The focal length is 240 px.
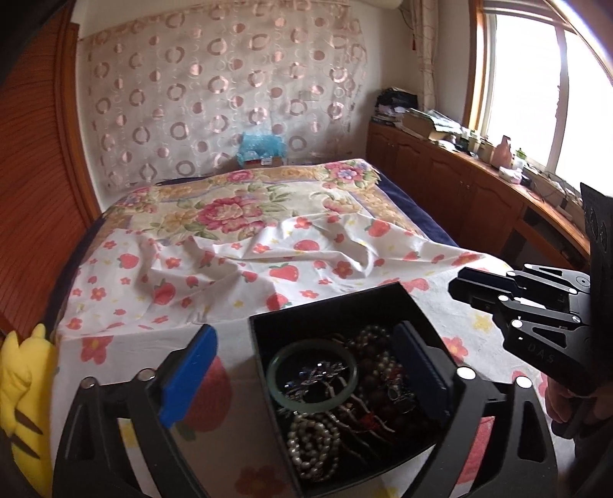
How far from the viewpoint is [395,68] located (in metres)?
1.49

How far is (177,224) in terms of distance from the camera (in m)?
0.83

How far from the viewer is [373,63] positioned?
4.711 ft

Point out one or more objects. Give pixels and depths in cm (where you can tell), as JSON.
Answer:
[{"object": "silver brooch", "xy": [318, 374], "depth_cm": 16.5}, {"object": "black open box", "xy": [325, 306], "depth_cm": 17.4}, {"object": "yellow plush toy", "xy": [23, 383]}, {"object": "green bangle", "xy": [273, 374]}, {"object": "blue packet", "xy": [261, 148], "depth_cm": 168.4}]

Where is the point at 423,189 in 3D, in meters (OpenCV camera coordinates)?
(0.834, -0.507, 1.469)

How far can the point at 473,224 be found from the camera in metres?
1.13

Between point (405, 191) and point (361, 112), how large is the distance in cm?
82.9

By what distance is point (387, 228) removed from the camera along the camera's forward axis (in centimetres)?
70.8

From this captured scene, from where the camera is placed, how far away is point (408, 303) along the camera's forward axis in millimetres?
178

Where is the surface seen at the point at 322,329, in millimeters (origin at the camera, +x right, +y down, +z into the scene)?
(13, 57, 189)

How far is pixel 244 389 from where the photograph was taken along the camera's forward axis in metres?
0.17

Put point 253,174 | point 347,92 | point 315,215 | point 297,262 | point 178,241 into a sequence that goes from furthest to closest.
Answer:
point 347,92 → point 253,174 → point 315,215 → point 178,241 → point 297,262

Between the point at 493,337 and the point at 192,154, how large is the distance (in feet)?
6.54

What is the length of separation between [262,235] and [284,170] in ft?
1.91

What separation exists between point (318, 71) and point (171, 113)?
117.2cm

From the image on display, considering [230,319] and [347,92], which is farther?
[347,92]

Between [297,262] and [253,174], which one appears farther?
[253,174]

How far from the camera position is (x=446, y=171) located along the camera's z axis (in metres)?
1.23
